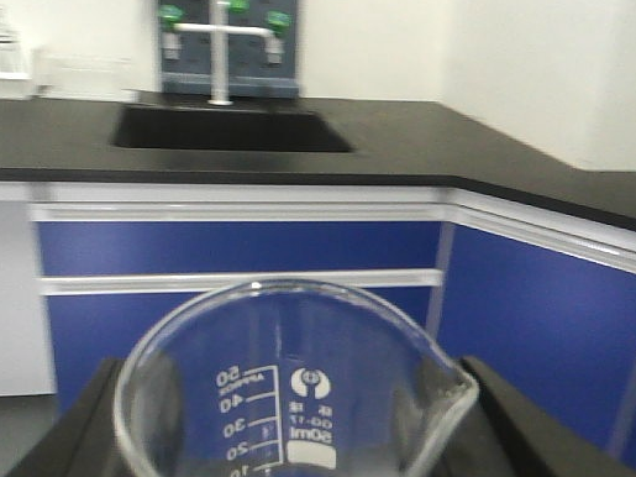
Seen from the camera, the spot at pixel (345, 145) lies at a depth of 1.3m.
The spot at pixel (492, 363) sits 1.2m from the camera.
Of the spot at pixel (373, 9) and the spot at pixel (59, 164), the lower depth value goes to the spot at pixel (59, 164).
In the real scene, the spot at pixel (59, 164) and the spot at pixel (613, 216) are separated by 0.9m, point to point.
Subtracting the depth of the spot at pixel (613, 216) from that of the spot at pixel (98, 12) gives 0.5m.
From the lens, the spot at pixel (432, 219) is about 1.2m away.
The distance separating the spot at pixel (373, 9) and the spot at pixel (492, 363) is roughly 1.1m.
